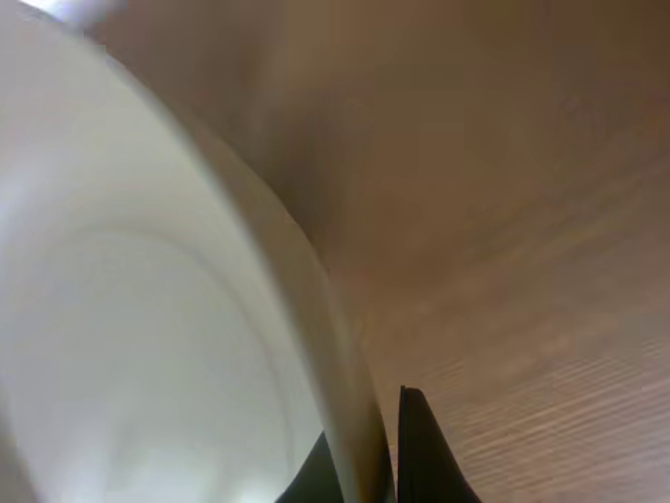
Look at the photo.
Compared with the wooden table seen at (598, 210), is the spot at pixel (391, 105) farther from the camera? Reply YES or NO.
YES
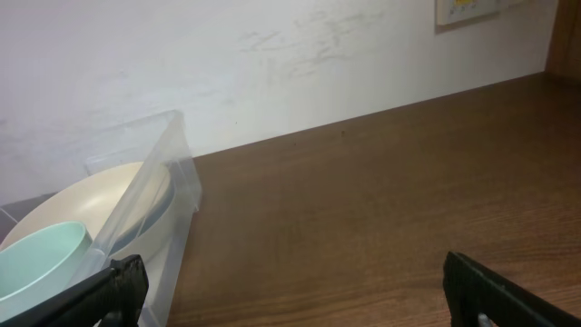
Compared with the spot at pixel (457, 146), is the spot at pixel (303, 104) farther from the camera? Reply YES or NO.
YES
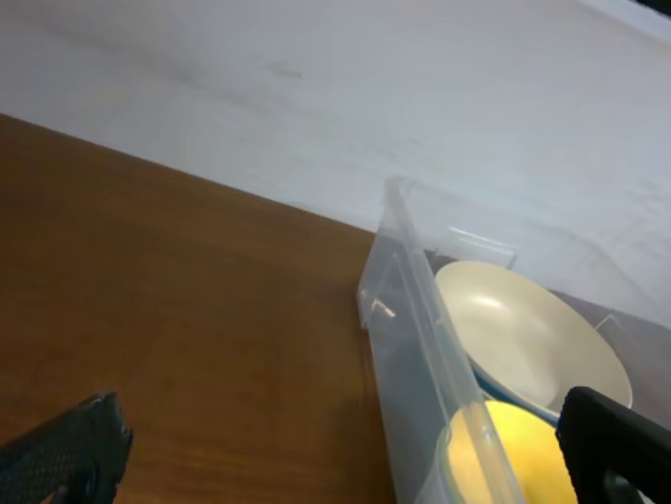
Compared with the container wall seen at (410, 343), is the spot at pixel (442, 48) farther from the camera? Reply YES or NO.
YES
